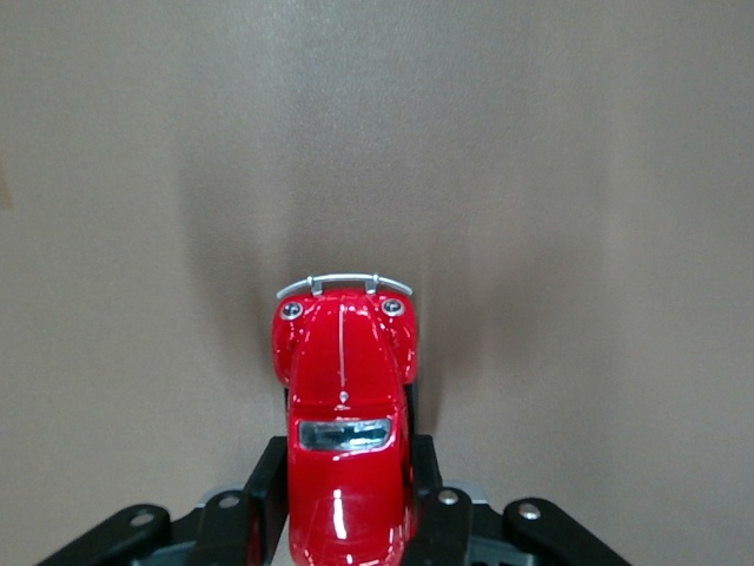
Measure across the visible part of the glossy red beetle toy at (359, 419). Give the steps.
Physical size ≈ 3.5 cm
Endpoints: (288, 419), (408, 419)
Size in the image = 408 - 288 = 120 px
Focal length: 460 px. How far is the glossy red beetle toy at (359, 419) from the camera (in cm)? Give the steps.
Distance = focal length · physical size / size in the image = 460 · 3.5 / 120 = 13.4 cm
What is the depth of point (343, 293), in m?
0.137
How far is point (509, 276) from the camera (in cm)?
15.2
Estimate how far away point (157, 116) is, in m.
0.142
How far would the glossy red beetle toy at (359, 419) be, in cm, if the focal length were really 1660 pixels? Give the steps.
Distance = focal length · physical size / size in the image = 1660 · 3.5 / 120 = 48.4 cm
